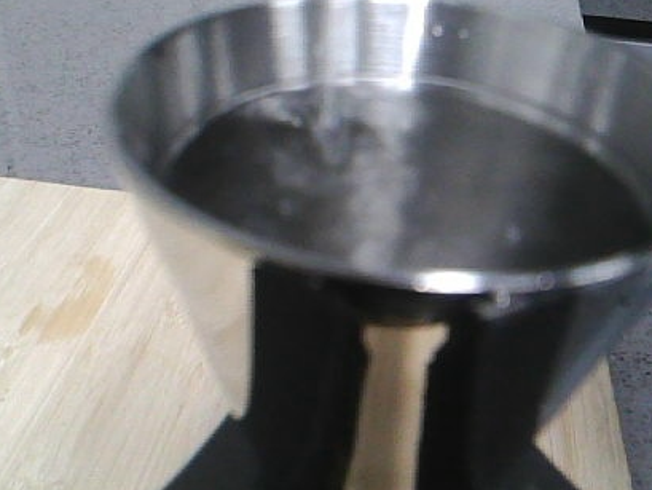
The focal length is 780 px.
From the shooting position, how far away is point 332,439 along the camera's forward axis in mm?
72

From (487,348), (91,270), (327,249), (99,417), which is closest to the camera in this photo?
(487,348)

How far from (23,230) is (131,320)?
0.075 meters

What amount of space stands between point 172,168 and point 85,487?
164 millimetres

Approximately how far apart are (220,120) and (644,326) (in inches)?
10.46

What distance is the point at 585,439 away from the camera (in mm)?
255

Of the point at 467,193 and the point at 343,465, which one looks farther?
the point at 467,193

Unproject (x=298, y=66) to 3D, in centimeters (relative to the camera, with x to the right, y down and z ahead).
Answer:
(-0.4, -2.7, 11.7)

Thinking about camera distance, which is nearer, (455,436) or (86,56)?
(455,436)

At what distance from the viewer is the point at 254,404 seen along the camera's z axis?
75 mm

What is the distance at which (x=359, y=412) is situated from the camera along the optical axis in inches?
2.70

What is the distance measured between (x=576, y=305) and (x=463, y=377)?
11 millimetres

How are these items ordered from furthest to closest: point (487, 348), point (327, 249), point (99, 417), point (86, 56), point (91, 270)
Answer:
point (86, 56)
point (91, 270)
point (99, 417)
point (327, 249)
point (487, 348)

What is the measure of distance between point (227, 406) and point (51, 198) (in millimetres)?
145

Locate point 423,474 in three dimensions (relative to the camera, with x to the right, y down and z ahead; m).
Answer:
(0.009, 0.021, 0.075)

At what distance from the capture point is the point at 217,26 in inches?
4.26

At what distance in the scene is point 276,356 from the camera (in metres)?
0.068

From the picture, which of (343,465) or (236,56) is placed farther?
(236,56)

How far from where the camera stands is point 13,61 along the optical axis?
1.650 ft

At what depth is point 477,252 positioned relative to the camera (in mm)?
113

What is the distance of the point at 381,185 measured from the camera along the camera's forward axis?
0.388ft

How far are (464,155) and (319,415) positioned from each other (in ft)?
0.197

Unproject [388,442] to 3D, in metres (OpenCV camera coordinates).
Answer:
(0.006, 0.017, 0.072)
